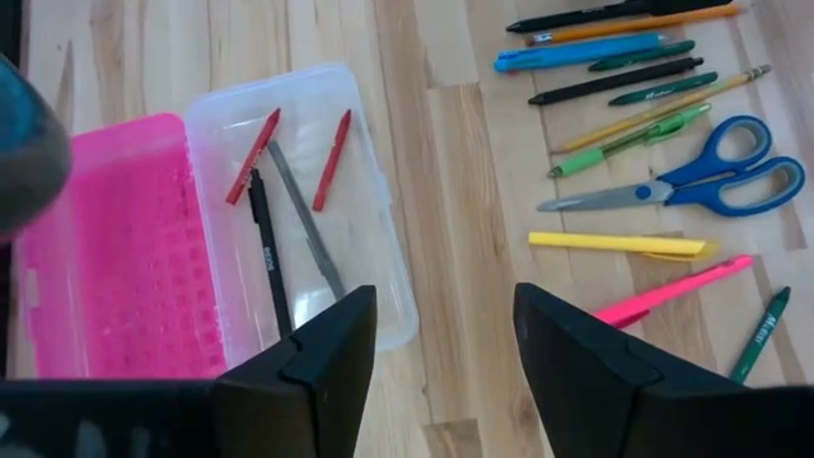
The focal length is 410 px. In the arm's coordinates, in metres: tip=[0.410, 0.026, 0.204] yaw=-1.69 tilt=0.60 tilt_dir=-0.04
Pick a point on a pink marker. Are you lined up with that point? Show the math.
Pink marker: at (628, 311)
Going straight down, the gripper lands at: (440, 327)
Error right in the picture ≈ 0.137 m
Error up in the picture ≈ 0.011 m
Picture right, in the arm's axes = (cos(yaw), sin(yaw)) = (cos(-1.69), sin(-1.69)) = (-0.119, -0.993)
Picture up, in the arm's axes = (-sin(yaw), cos(yaw)) = (0.993, -0.119)
Move = error right × picture right + error up × picture up = 0.137 × (-0.119, -0.993) + 0.011 × (0.993, -0.119) = (-0.005, -0.137) m
Goal = tip + move = (0.410, 0.026) + (-0.005, -0.137) = (0.405, -0.111) m
Length of the move = √((-0.005)² + (-0.137)²) = 0.137 m
Lined up (within 0.02 m)? 0.137 ≥ 0.02, so no
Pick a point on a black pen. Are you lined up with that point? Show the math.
Black pen: at (261, 214)
Going straight down, the gripper lands at: (440, 327)
Error right in the picture ≈ -0.138 m
Error up in the picture ≈ 0.086 m
Picture right, in the arm's axes = (cos(yaw), sin(yaw)) = (cos(-1.69), sin(-1.69)) = (-0.119, -0.993)
Picture up, in the arm's axes = (-sin(yaw), cos(yaw)) = (0.993, -0.119)
Move = error right × picture right + error up × picture up = -0.138 × (-0.119, -0.993) + 0.086 × (0.993, -0.119) = (0.102, 0.127) m
Goal = tip + move = (0.410, 0.026) + (0.102, 0.127) = (0.512, 0.153) m
Length of the move = √(0.102² + 0.127²) = 0.163 m
Lined up (within 0.02 m)? 0.163 ≥ 0.02, so no
